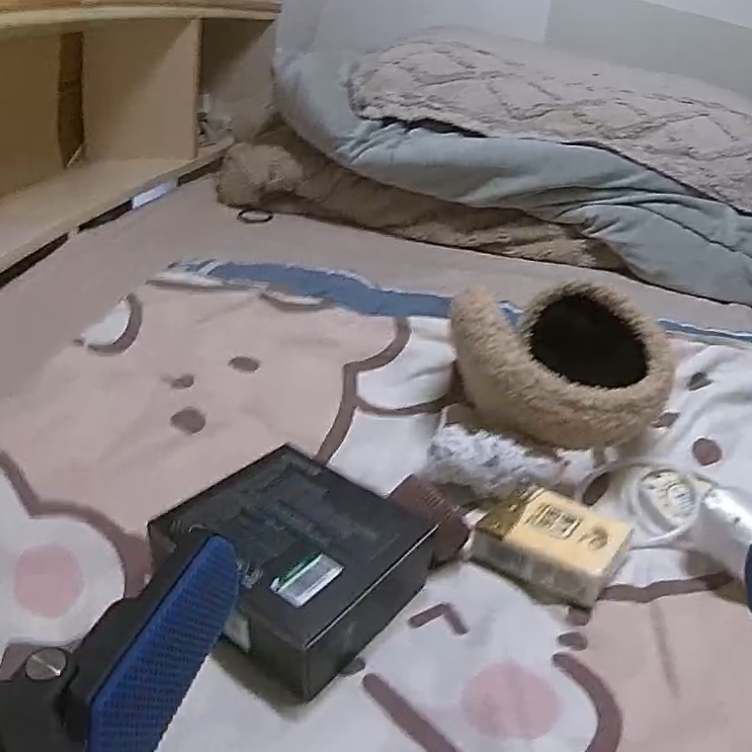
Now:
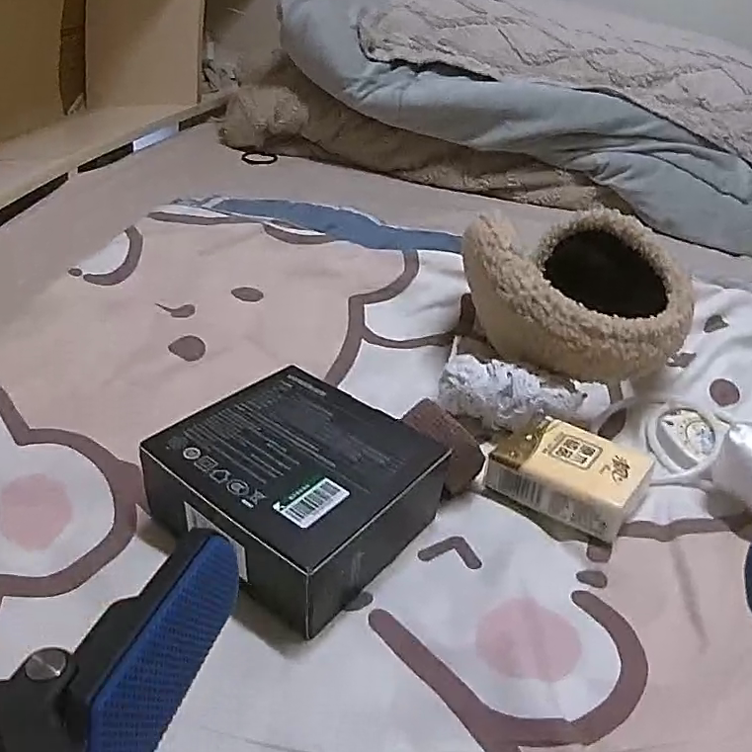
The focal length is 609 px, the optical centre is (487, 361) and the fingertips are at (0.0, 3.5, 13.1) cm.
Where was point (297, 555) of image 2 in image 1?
[294, 630]
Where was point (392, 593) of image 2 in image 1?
[384, 658]
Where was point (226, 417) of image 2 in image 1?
[227, 497]
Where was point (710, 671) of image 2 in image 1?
[683, 726]
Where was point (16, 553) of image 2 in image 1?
[32, 621]
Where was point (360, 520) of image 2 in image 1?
[353, 593]
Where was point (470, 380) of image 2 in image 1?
[457, 453]
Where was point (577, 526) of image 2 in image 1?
[559, 591]
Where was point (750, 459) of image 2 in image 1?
[725, 523]
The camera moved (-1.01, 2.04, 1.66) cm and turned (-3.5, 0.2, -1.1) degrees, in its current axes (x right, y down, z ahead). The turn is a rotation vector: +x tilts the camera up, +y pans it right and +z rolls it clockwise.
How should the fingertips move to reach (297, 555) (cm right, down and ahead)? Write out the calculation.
Match in image 1: (294, 630)
Lens distortion: too large to triangulate
Depth by eye ≈ 19.7 cm
Right of the camera ≈ -6.6 cm
Down from the camera ≈ 6.8 cm
Offset = (right, down, depth) - fingertips = (-6.6, 6.8, 19.7) - (0.0, 3.5, 13.1) = (-6.6, 3.3, 6.6) cm
Between the fingers? no
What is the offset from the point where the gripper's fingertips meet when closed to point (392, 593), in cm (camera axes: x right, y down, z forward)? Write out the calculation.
Match in image 1: (384, 658)
Lens distortion: too large to triangulate
Depth by eye ≈ 24.1 cm
Right of the camera ≈ -4.0 cm
Down from the camera ≈ 9.8 cm
Offset = (right, down, depth) - fingertips = (-4.0, 9.8, 24.1) - (0.0, 3.5, 13.1) = (-4.0, 6.3, 11.0) cm
Between the fingers? no
